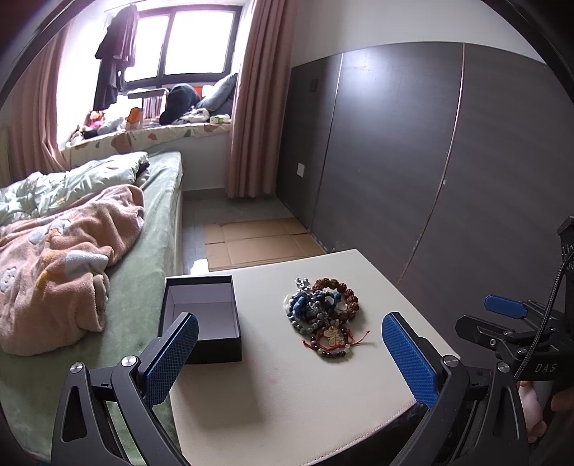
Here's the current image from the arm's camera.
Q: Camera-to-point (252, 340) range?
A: 0.30 m
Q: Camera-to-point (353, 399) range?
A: 0.23 m
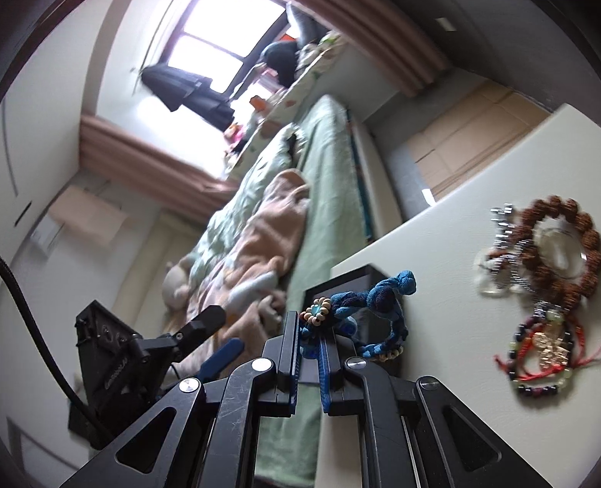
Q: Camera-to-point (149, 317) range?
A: 1.79 m
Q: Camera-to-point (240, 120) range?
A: 2.34 m
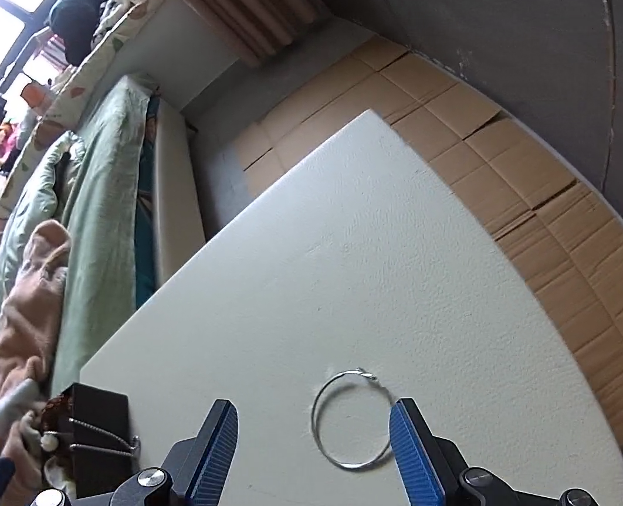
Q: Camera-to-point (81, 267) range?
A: 0.54 m
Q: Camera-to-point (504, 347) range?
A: 0.14 m
